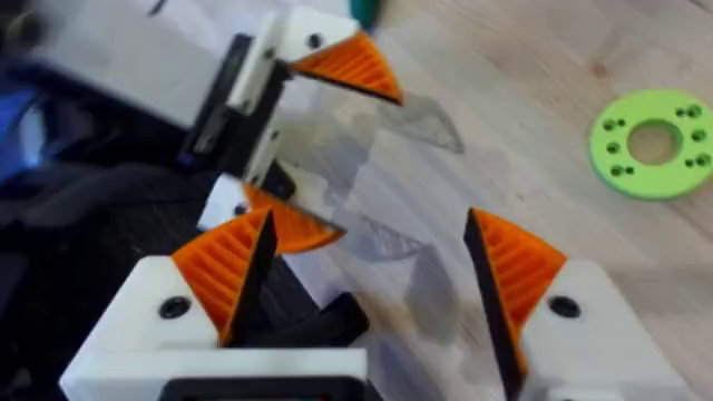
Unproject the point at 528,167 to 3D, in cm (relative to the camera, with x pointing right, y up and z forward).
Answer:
(15.6, 2.6, 38.0)

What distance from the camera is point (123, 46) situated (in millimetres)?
240

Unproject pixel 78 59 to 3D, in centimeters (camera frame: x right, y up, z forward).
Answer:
(-15.8, 7.6, 22.7)

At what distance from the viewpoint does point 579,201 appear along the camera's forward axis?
36.0 cm

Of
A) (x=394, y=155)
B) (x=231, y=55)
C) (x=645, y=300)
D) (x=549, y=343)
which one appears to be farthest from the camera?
(x=394, y=155)

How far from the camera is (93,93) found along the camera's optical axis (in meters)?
0.24

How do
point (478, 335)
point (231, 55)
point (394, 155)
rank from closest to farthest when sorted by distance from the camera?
1. point (231, 55)
2. point (478, 335)
3. point (394, 155)

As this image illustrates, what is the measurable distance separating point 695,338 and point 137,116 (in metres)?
0.44

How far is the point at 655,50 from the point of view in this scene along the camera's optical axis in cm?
34.6

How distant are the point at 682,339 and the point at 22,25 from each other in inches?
19.19

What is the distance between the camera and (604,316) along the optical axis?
11.7 centimetres

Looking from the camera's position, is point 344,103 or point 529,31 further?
point 344,103

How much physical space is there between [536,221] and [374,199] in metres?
0.16

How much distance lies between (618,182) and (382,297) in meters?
0.24

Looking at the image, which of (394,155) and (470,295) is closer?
(470,295)

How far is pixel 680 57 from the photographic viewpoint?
0.34 metres

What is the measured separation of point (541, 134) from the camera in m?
0.38

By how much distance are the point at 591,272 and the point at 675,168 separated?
0.835ft

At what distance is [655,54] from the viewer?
1.136ft

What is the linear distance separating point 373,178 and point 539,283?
0.31 m

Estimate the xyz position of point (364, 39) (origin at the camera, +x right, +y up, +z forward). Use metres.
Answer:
(0.003, 0.106, 0.276)

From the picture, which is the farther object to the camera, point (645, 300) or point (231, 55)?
point (645, 300)

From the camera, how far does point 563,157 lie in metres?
0.37
